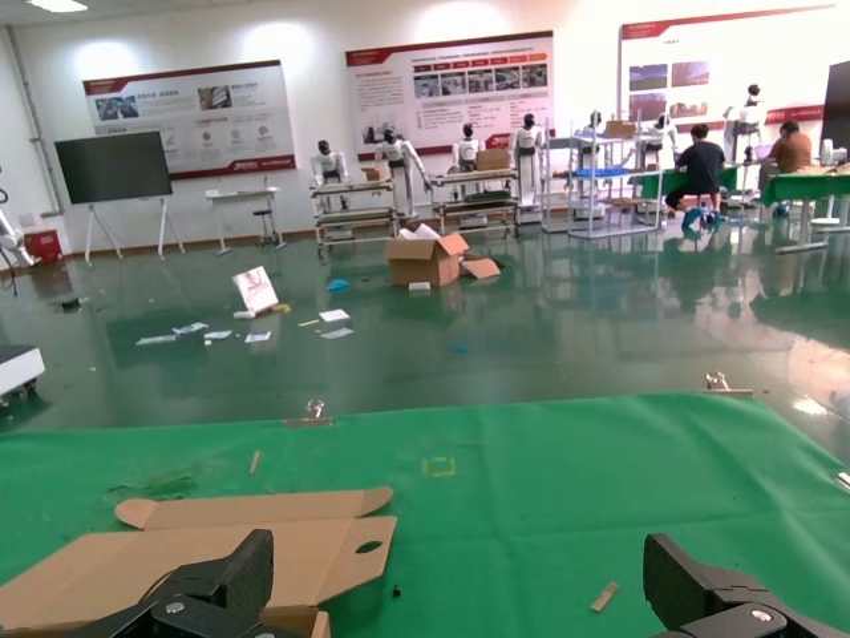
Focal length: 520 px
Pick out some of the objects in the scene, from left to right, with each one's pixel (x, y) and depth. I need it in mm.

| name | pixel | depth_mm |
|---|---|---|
| red box | [45, 246] | 6667 |
| black television screen | [128, 166] | 6837 |
| small cardboard scrap | [255, 287] | 4091 |
| white desk | [267, 194] | 7167 |
| open brown cardboard box | [326, 548] | 475 |
| white humanoid robot | [328, 166] | 7082 |
| white humanoid robot | [400, 156] | 7032 |
| open brown cardboard box | [434, 262] | 4331 |
| white humanoid robot | [464, 153] | 7009 |
| white humanoid robot | [525, 145] | 7033 |
| small cardboard scrap | [610, 589] | 428 |
| white humanoid robot | [747, 121] | 6168 |

